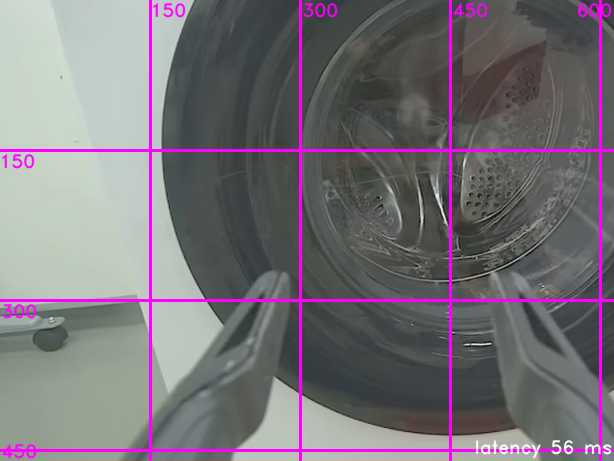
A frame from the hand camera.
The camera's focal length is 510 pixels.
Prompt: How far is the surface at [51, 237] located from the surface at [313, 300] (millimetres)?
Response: ~892mm.

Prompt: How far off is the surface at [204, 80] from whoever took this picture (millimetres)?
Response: ~374mm.

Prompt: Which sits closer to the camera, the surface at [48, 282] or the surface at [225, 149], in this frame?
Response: The surface at [225, 149].

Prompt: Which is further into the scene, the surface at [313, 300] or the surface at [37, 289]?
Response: The surface at [37, 289].

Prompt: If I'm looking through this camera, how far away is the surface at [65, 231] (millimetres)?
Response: ~1145mm.

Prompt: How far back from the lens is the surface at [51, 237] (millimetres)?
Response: ~1153mm.

